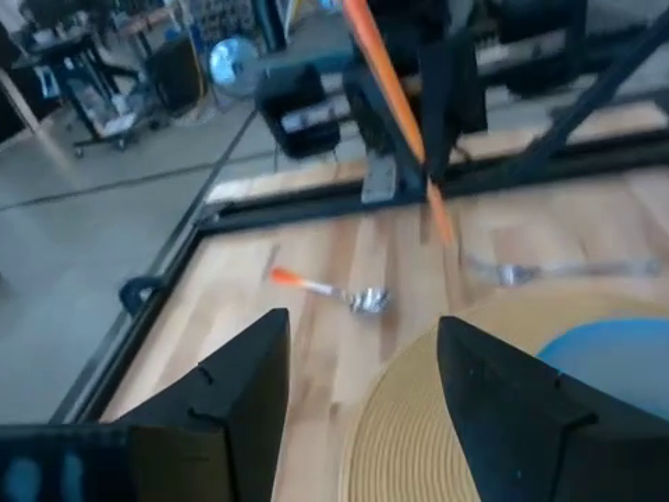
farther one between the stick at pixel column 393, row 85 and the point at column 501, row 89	point at column 501, row 89
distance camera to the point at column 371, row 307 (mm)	504
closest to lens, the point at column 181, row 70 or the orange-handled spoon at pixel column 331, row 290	orange-handled spoon at pixel column 331, row 290
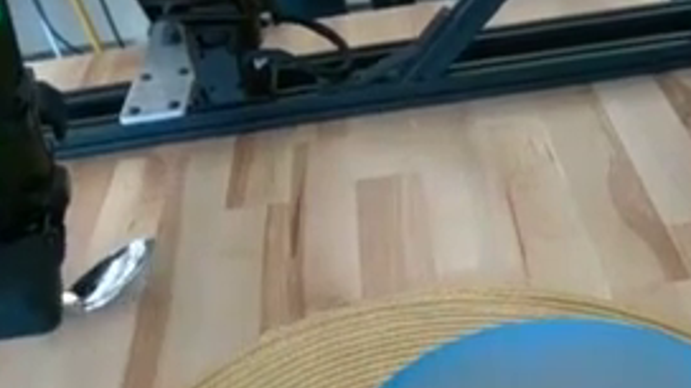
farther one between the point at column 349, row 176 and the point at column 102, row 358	point at column 349, row 176
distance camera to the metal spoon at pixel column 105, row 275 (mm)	508
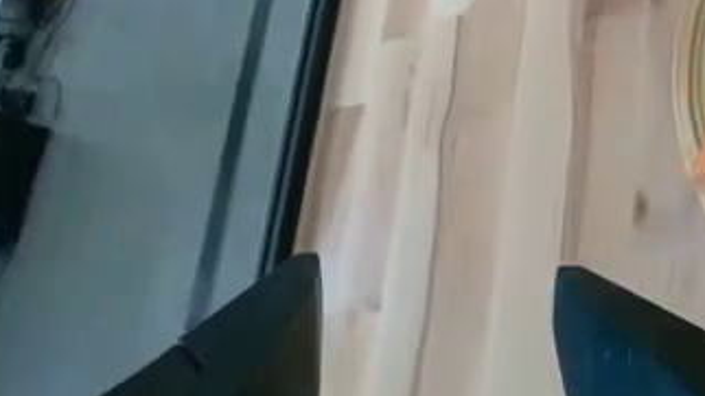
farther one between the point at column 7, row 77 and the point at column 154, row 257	point at column 7, row 77
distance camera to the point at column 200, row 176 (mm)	2100
